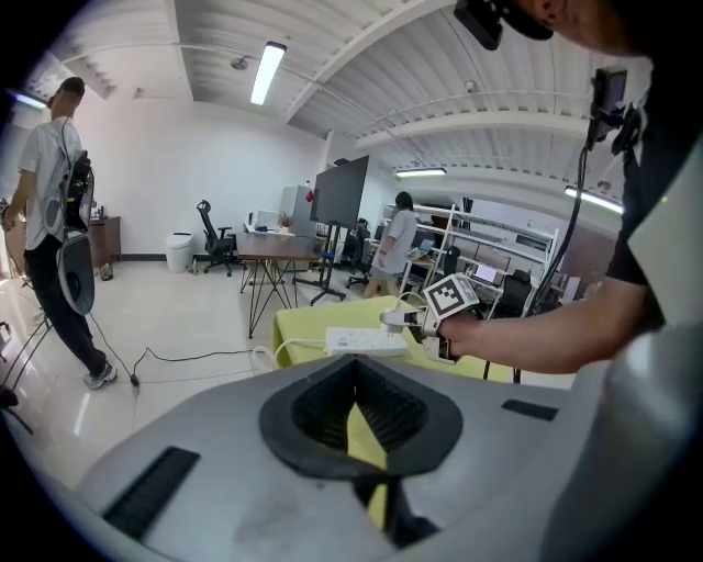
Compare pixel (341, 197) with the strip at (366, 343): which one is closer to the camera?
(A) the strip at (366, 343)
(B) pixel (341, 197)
A

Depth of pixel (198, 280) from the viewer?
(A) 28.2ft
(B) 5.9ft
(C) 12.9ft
B

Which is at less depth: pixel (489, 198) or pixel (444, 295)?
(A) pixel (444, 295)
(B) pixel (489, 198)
A

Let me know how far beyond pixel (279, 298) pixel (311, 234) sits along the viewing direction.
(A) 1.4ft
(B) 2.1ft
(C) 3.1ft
C

